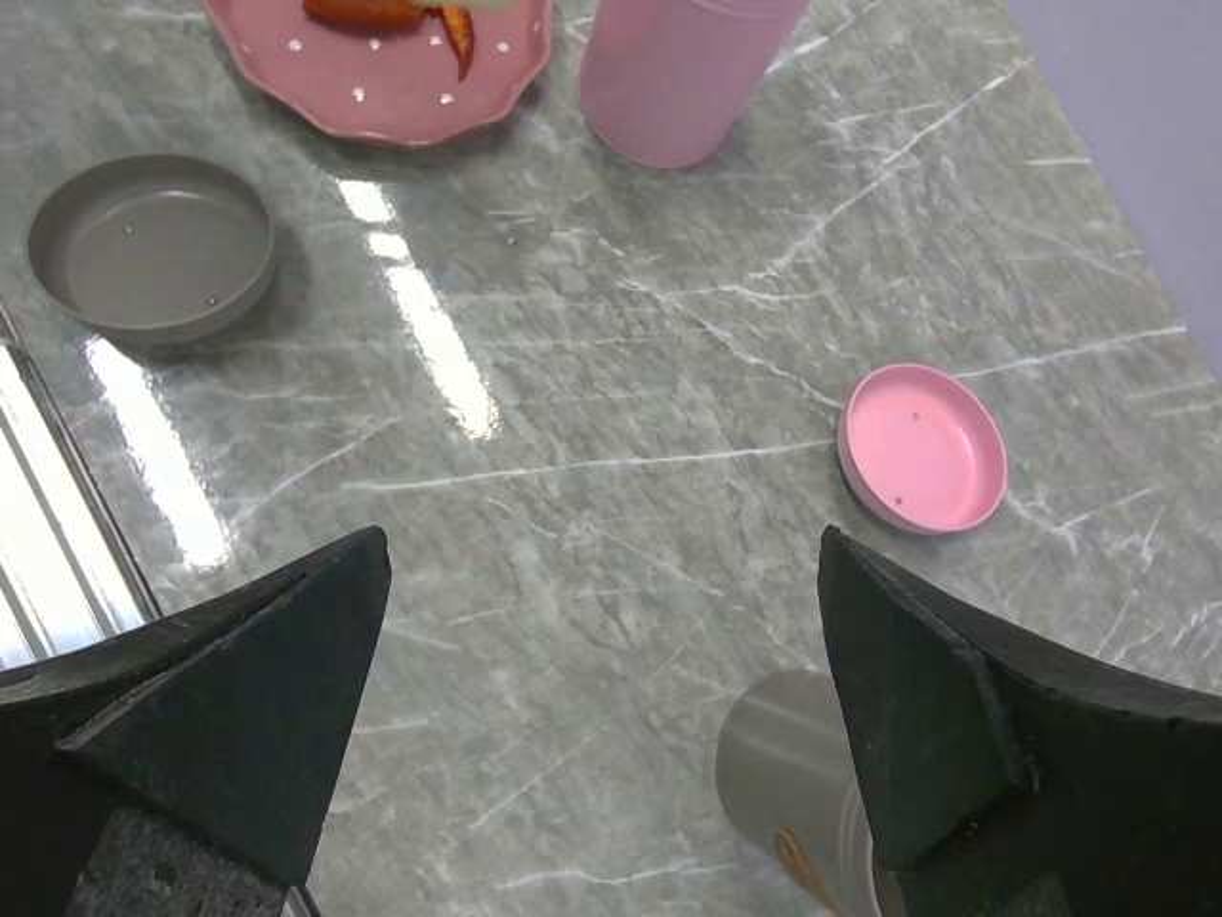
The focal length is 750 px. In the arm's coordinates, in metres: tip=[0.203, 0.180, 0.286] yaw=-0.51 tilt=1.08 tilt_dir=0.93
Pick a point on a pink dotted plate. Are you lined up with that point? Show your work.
Pink dotted plate: at (388, 86)
Where the gripper would land if lowered vertically: (500, 579)
Gap right in the picture: about -0.075 m
Gap up in the picture: about 0.283 m
Picture right, in the arm's axes = (cos(yaw), sin(yaw)) = (cos(-0.51), sin(-0.51)) = (0.873, -0.488)
Picture up, in the arm's axes = (-sin(yaw), cos(yaw)) = (0.488, 0.873)
Move = gap right * picture right + gap up * picture up = -0.075 * (0.873, -0.488) + 0.283 * (0.488, 0.873) = (0.073, 0.284) m
Goal = tip + move = (0.203, 0.180) + (0.073, 0.284) = (0.276, 0.464) m
Distance to move = sqrt(0.073^2 + 0.284^2) = 0.293 m
Lined up (within 0.02 m)? 0.293 >= 0.02, so no
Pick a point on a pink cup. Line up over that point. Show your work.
Pink cup: at (673, 67)
Where the gripper would land if lowered vertically: (500, 579)
Gap right in the picture: about 0.075 m
Gap up in the picture: about 0.265 m
Picture right, in the arm's axes = (cos(yaw), sin(yaw)) = (cos(-0.51), sin(-0.51)) = (0.873, -0.488)
Picture up, in the arm's axes = (-sin(yaw), cos(yaw)) = (0.488, 0.873)
Move = gap right * picture right + gap up * picture up = 0.075 * (0.873, -0.488) + 0.265 * (0.488, 0.873) = (0.195, 0.195) m
Goal = tip + move = (0.203, 0.180) + (0.195, 0.195) = (0.398, 0.375) m
Distance to move = sqrt(0.195^2 + 0.195^2) = 0.276 m
Lined up before the move (within 0.02 m)? 0.276 >= 0.02, so no
